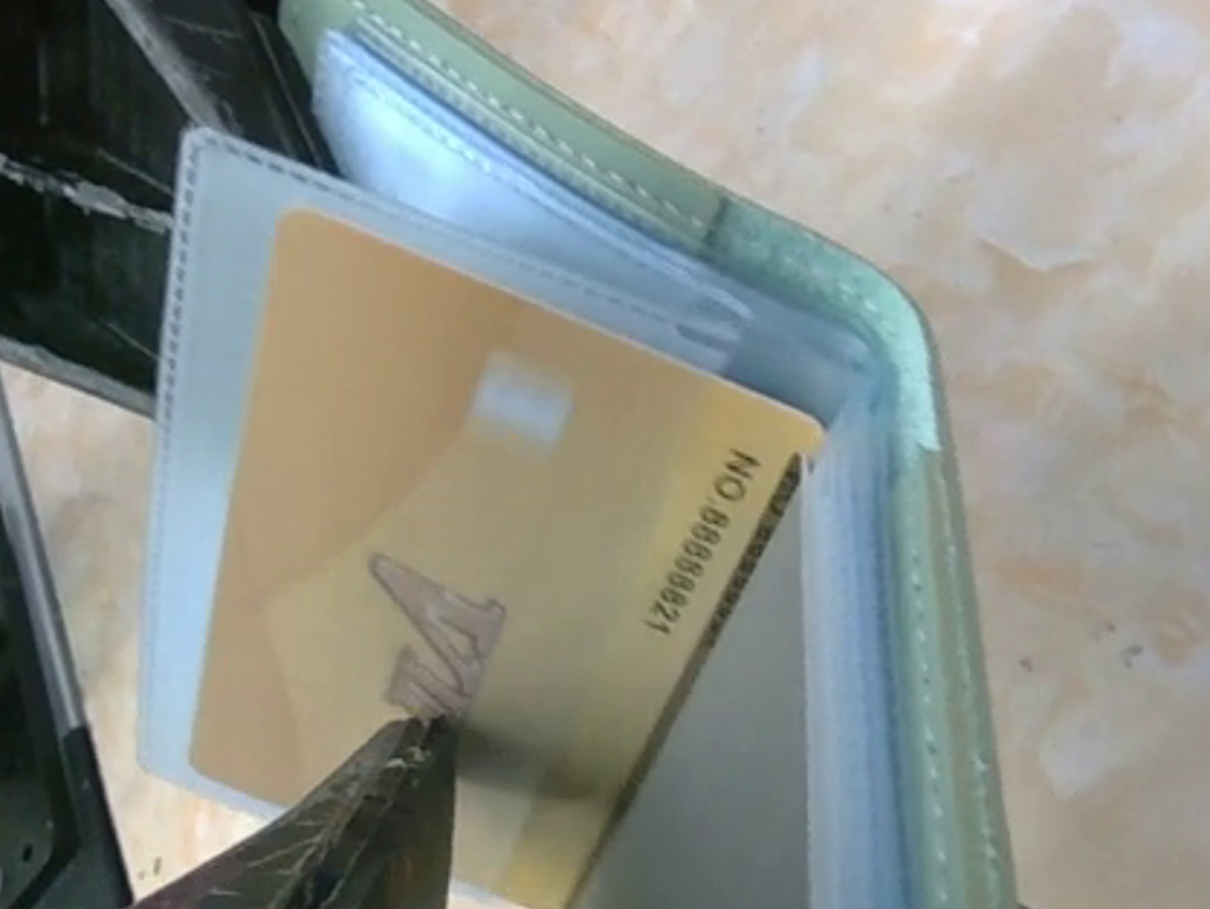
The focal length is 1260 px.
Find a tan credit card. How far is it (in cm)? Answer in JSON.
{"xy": [508, 487], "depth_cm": 12.3}
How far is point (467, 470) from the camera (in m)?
0.124
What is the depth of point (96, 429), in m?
0.507
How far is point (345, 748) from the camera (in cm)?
14.8
